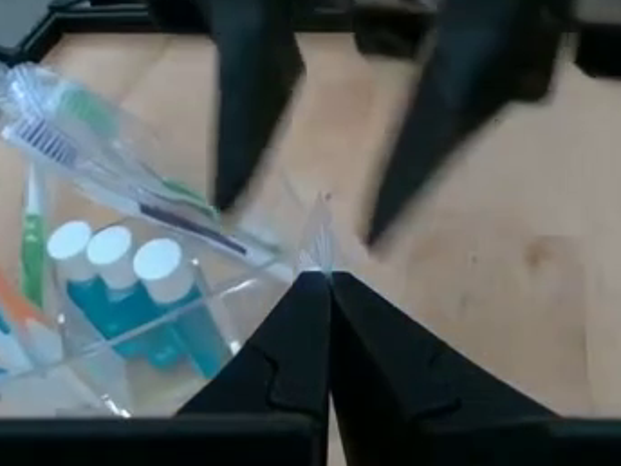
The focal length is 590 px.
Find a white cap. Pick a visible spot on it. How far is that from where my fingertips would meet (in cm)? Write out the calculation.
Where the fingertips would meet: at (322, 292), depth ≈ 11.0 cm
White cap: at (109, 248), depth ≈ 26.9 cm
Ahead = object depth − fingertip depth = 26.9 − 11.0 = 15.9 cm
Right of the fingertips ≈ -8.3 cm
Down from the fingertips ≈ 0.7 cm
Distance = √(ahead² + right² + down²) = √(15.9² + (-8.3)² + 0.7²) = 17.9 cm
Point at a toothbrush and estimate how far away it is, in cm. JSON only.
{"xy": [24, 340], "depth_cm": 28.0}
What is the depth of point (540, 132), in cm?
38.9
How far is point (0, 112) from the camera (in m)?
0.231
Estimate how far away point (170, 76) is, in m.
0.525
